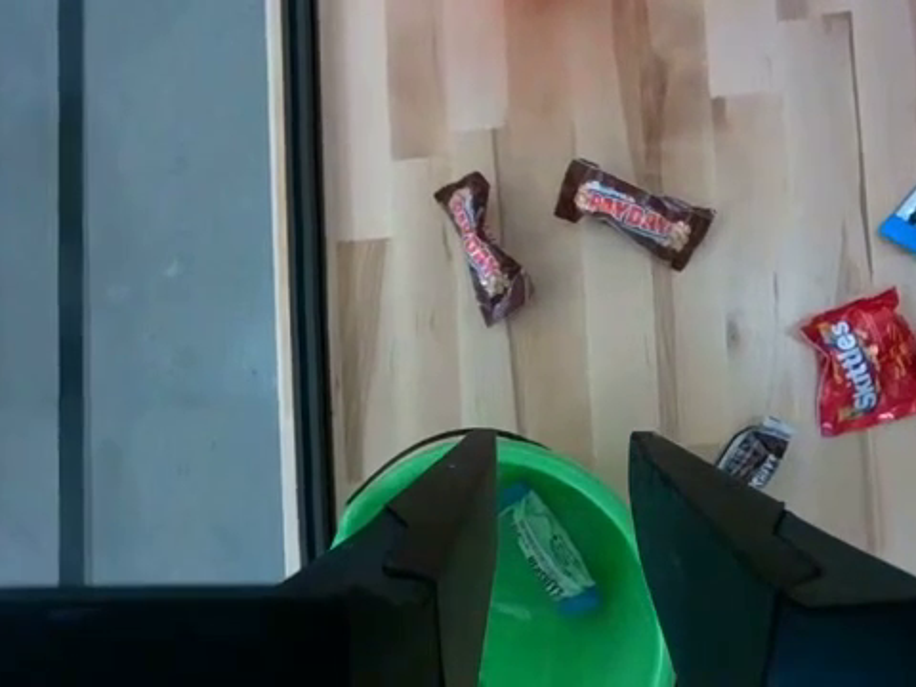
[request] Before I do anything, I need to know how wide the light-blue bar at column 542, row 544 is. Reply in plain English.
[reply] Around 3.2 centimeters across.
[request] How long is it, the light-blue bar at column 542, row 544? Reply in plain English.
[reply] Maybe 8.9 centimeters.
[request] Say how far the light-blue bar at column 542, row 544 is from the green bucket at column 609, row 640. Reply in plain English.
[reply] It comes to 6.7 centimeters.
